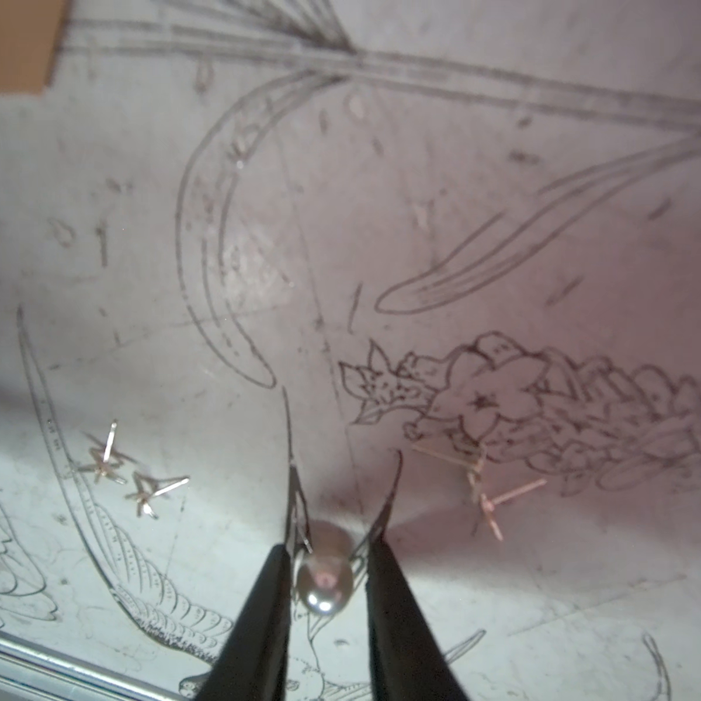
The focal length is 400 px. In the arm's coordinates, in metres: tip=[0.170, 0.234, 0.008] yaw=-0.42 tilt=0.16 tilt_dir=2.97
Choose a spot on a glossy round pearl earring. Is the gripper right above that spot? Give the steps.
Glossy round pearl earring: pixel (323, 585)
Where the gripper would land: (329, 568)
Error right in the picture ≈ -0.001 m
Error up in the picture ≈ -0.003 m
Picture right, in the arm's axes = (cos(yaw), sin(yaw)) = (cos(-0.42), sin(-0.42)) = (0.913, -0.408)
Picture up, in the arm's axes = (-sin(yaw), cos(yaw)) = (0.408, 0.913)
Move = error right × picture right + error up × picture up = -0.001 × (0.913, -0.408) + (-0.003) × (0.408, 0.913) = (-0.002, -0.002) m
New position = tip + move = (0.170, 0.234) + (-0.002, -0.002) = (0.168, 0.232) m
Length of the move = √((-0.002)² + (-0.002)²) = 0.003 m
Lined up (within 0.02 m)? 0.003 < 0.02, so yes
